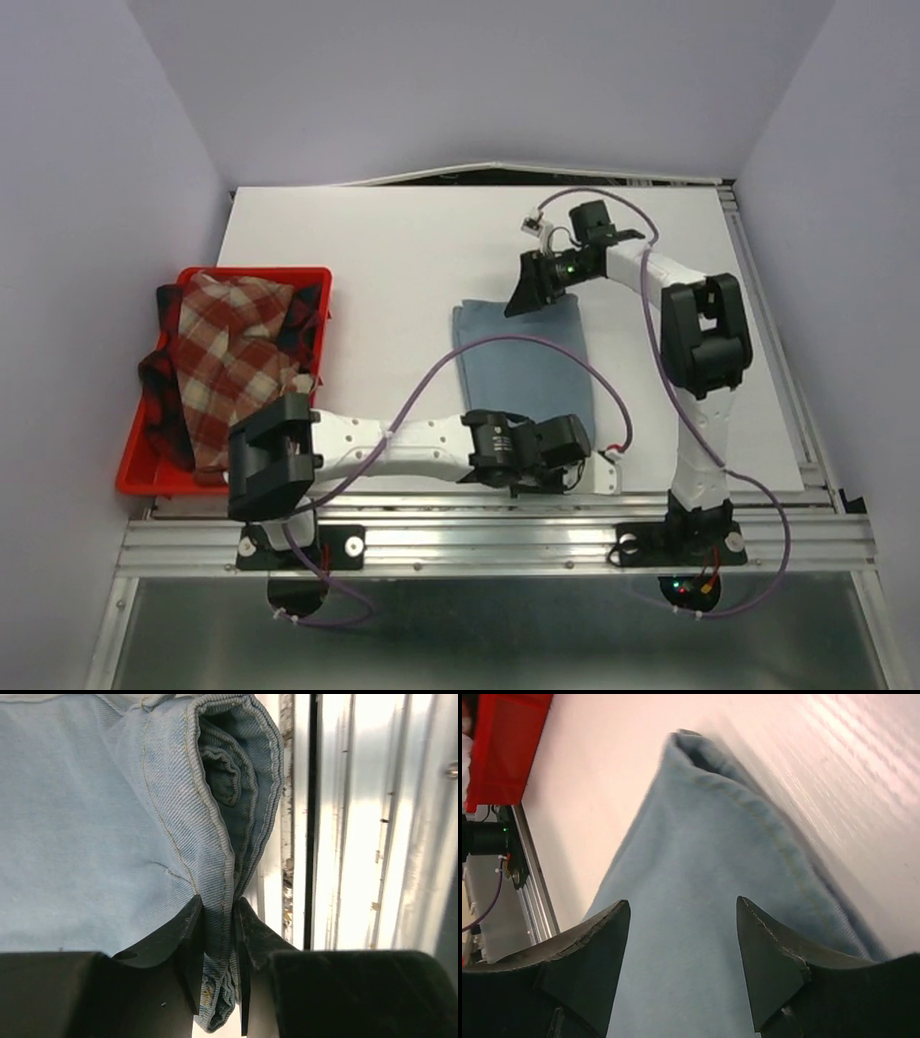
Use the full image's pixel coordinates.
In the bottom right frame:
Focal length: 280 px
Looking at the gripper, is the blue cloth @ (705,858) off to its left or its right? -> Right
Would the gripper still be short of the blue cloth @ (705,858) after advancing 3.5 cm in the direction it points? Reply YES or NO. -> YES
